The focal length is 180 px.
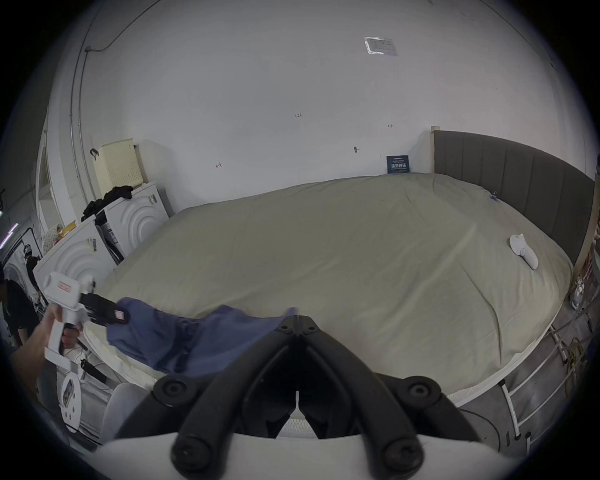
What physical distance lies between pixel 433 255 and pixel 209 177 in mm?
1430

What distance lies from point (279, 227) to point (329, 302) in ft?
1.199

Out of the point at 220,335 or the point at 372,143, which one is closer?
the point at 220,335

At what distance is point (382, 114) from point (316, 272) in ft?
3.812

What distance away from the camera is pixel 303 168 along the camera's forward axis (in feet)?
3.756

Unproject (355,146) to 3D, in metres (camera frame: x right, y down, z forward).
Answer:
(0.366, -0.624, 1.045)

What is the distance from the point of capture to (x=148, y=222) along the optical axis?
1.027 meters

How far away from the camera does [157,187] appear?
1247mm

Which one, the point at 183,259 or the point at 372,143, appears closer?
the point at 183,259

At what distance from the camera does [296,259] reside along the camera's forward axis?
44.3 centimetres

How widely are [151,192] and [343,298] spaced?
1554 mm

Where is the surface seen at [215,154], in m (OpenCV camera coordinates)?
(-0.624, -0.632, 1.112)

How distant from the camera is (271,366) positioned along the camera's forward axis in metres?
0.062

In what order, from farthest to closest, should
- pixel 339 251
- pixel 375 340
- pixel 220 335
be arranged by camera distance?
pixel 339 251, pixel 220 335, pixel 375 340

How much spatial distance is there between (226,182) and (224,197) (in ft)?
0.407

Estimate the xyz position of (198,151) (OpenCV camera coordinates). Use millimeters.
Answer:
(-767, -674, 1097)

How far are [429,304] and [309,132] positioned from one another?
1135 mm

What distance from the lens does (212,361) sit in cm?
21.4

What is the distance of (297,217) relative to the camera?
654mm

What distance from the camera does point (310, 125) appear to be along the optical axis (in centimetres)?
99.5

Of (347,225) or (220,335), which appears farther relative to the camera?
(347,225)

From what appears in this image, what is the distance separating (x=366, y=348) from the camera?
224 mm

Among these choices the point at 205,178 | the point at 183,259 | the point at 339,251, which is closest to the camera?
the point at 339,251
